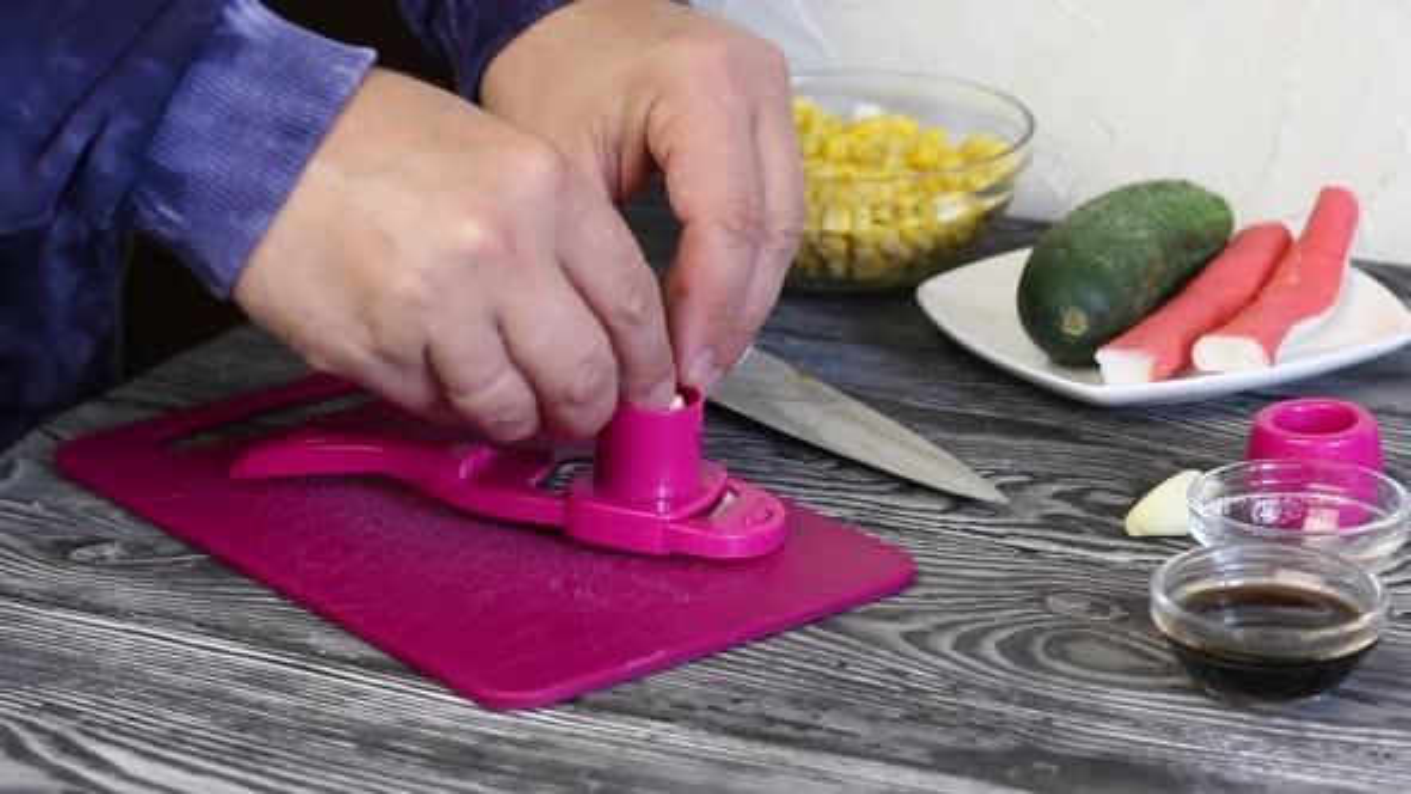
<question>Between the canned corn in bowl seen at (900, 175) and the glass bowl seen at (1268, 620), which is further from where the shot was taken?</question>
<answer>Farther: the canned corn in bowl</answer>
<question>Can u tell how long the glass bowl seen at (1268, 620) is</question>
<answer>Looks like 0.07 metres.</answer>
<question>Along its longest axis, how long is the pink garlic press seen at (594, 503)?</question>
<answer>0.19 metres end to end.</answer>
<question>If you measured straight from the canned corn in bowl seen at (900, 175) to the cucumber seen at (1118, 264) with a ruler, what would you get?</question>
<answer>I get 0.11 metres.</answer>
